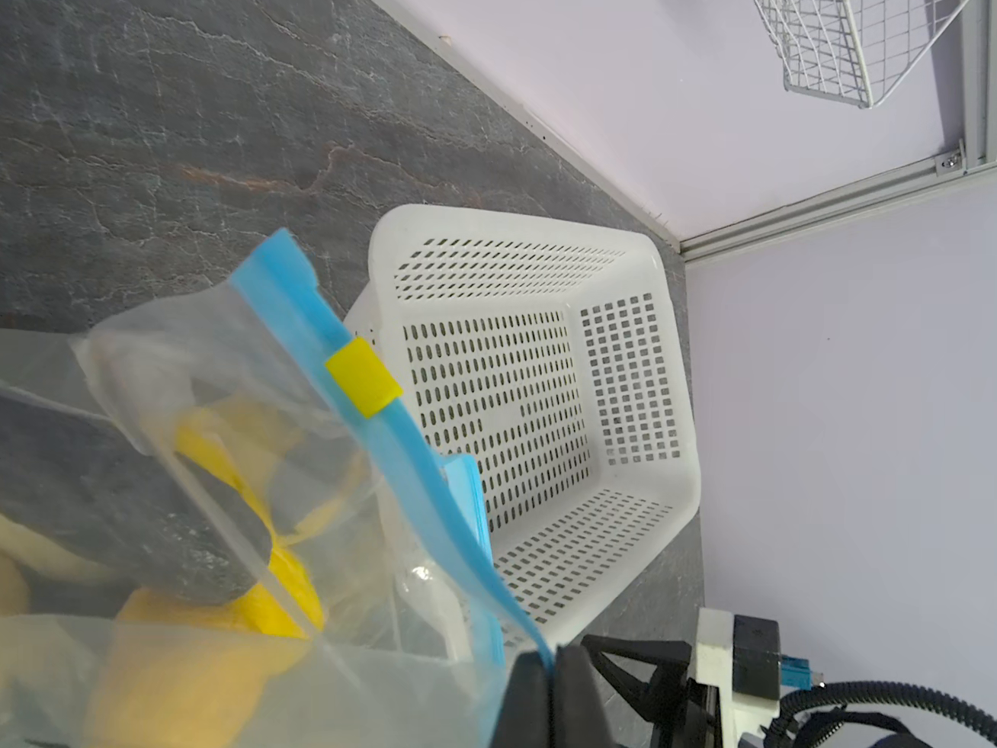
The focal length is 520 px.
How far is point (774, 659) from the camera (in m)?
0.284
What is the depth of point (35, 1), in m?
0.249
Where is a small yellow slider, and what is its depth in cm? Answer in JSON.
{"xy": [364, 378], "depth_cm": 9.8}
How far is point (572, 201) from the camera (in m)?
0.601
